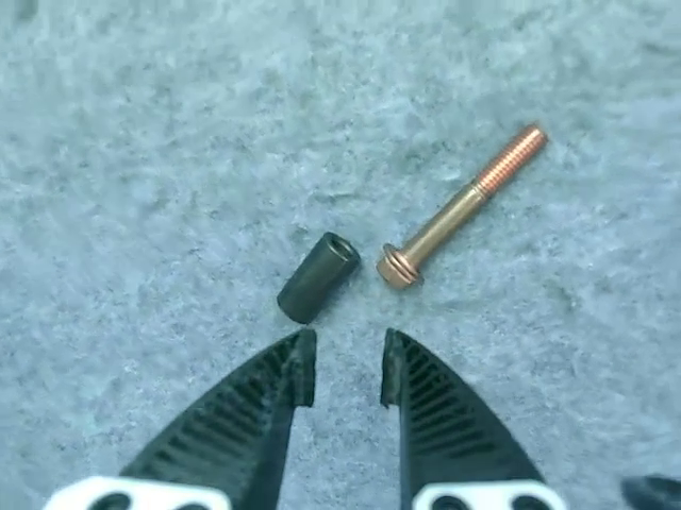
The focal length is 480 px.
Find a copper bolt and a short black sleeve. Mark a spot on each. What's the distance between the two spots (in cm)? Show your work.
Copper bolt: at (461, 208), depth ≈ 16.9 cm
Short black sleeve: at (319, 277), depth ≈ 18.2 cm
Offset across the image ≈ 5.7 cm
Depth offset = 18.2 − 16.9 = 1.3 cm
Straight-line distance = √(offset across the image² + depth offset²) = √(5.7² + 1.3²) = 5.8 cm
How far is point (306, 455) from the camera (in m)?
0.221
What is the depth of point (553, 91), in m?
0.161
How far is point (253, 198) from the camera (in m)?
0.194
